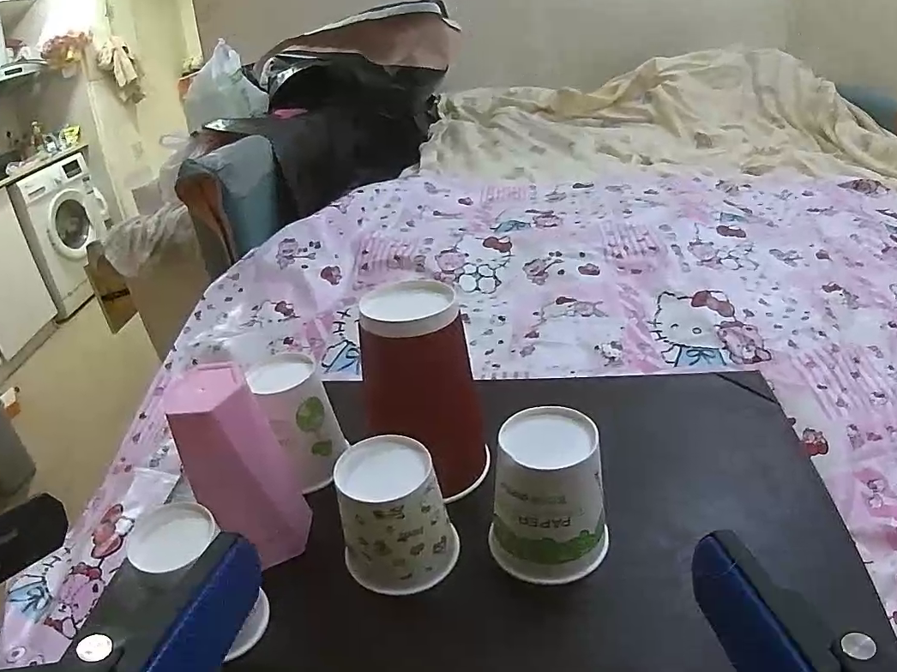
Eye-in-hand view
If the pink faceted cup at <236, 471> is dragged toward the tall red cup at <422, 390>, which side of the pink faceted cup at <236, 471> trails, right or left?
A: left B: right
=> A: left
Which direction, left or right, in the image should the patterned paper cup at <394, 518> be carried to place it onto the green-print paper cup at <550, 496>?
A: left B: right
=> B: right
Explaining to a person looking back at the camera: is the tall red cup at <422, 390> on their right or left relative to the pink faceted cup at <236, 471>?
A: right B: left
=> B: left
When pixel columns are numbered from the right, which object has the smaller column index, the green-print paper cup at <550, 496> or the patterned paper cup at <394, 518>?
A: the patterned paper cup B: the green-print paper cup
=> B: the green-print paper cup
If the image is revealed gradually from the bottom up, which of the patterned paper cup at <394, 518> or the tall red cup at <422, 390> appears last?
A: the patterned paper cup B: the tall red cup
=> B: the tall red cup
